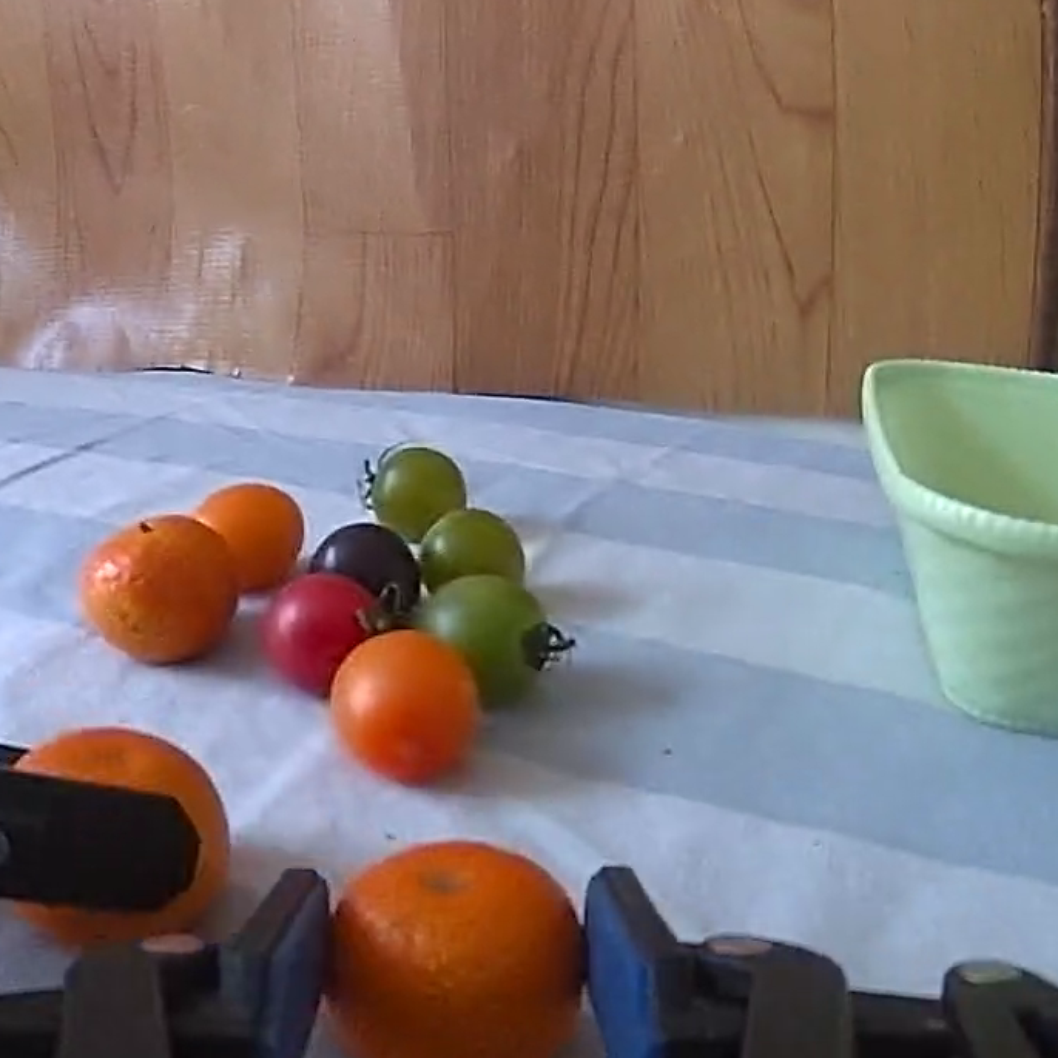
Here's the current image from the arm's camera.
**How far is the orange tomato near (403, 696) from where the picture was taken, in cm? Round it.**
22 centimetres

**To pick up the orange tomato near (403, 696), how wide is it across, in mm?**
30 millimetres

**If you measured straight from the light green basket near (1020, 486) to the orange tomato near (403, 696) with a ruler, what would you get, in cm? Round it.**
24 centimetres

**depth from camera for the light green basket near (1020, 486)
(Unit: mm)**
347 millimetres

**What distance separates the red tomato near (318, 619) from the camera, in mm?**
254 millimetres

